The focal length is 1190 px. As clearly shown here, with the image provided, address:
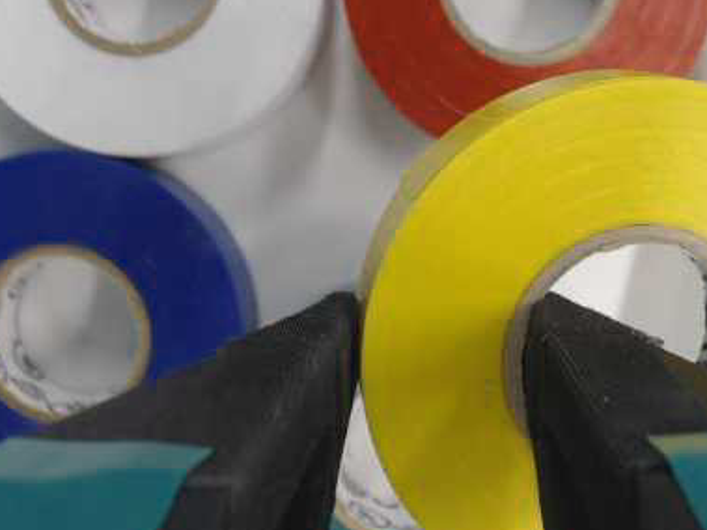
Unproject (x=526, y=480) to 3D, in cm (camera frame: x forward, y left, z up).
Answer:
(15.3, -2.2, -2.8)

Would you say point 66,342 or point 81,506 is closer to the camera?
point 81,506

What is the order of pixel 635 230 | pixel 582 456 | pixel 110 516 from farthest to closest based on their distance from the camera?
pixel 635 230
pixel 582 456
pixel 110 516

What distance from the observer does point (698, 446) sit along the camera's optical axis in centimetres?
9.2

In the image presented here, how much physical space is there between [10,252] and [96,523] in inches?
6.78

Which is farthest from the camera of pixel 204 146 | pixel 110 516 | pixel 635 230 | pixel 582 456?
pixel 204 146

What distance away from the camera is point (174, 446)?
9.4 centimetres

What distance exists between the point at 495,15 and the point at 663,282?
67mm

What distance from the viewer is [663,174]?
0.14 metres

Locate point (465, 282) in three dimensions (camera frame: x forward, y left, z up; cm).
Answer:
(14.7, -1.4, -0.2)

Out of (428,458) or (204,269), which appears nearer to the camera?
(428,458)

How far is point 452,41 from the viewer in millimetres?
232

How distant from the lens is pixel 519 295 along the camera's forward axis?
0.486ft

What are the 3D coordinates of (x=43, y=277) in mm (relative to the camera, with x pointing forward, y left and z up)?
(260, 67, -3)

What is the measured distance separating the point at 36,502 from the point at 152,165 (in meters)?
0.18

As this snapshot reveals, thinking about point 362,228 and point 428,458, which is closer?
point 428,458

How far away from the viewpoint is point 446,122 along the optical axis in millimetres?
234

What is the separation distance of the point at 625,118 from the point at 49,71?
136mm

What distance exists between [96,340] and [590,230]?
14.5 centimetres

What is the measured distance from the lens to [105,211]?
24.3 centimetres

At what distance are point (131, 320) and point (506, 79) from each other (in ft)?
0.32

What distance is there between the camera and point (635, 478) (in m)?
0.09

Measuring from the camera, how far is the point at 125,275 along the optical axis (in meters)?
0.24
